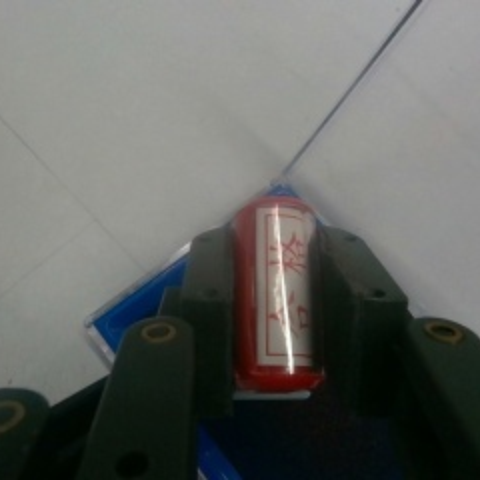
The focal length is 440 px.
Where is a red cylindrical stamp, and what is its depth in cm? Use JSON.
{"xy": [275, 223], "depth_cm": 10.3}
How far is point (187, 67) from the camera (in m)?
0.19
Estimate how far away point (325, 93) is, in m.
0.20
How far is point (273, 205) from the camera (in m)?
0.11
